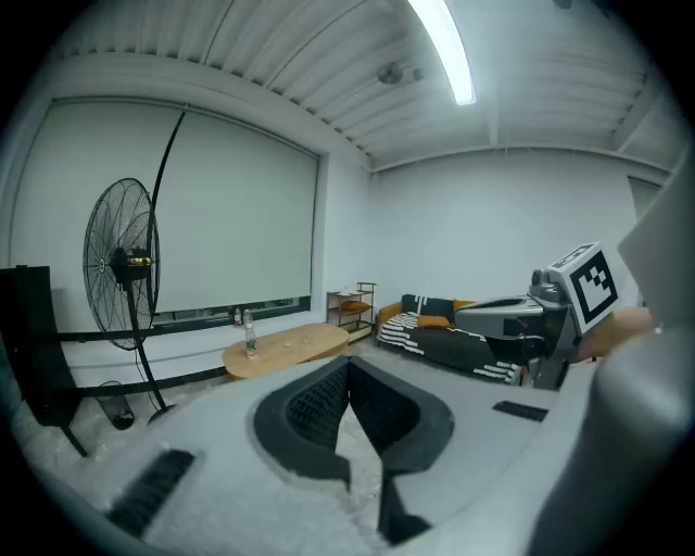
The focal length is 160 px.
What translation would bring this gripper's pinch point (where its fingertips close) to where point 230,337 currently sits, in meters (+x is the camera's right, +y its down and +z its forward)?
(-1.095, 0.498, 1.173)

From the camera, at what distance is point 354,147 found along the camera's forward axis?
217.0 centimetres

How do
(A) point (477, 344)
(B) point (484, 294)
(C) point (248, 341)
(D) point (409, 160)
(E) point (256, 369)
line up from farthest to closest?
(D) point (409, 160), (B) point (484, 294), (A) point (477, 344), (C) point (248, 341), (E) point (256, 369)

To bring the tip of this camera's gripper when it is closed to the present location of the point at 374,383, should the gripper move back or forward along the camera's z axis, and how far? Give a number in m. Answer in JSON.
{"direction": "back", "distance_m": 0.026}

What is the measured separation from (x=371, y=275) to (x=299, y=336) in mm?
1785

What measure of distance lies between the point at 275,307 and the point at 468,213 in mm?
2842

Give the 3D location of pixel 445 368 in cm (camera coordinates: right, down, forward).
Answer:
(104.8, 97.7, 147.6)

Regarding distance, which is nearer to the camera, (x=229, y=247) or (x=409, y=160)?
(x=229, y=247)

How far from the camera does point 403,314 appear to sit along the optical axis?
2.250 metres

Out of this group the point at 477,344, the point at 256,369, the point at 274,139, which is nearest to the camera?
the point at 256,369

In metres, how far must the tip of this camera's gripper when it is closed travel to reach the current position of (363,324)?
2.595

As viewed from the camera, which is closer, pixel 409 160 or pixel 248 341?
pixel 248 341

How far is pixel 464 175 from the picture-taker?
175.6 cm

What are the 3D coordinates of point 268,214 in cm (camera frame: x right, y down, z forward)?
(-87.5, -70.3, 164.3)

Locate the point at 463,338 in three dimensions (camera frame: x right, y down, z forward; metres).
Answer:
(1.172, 0.617, 1.415)

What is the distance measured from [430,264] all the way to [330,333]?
1.677 meters

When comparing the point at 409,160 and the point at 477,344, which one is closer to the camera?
the point at 477,344

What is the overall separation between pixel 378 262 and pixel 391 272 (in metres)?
0.288

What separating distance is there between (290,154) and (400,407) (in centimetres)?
242.9

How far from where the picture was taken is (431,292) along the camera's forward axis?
217.1 centimetres

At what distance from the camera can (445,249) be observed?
2.026 meters

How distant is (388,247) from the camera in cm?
258.8

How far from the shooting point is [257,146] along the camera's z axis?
1.400m

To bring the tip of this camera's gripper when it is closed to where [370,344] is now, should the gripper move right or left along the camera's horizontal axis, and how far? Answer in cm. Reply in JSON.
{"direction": "right", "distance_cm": 30.5}

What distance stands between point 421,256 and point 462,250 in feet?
1.847

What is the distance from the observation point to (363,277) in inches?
105.83

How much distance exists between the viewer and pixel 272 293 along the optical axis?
1.766m
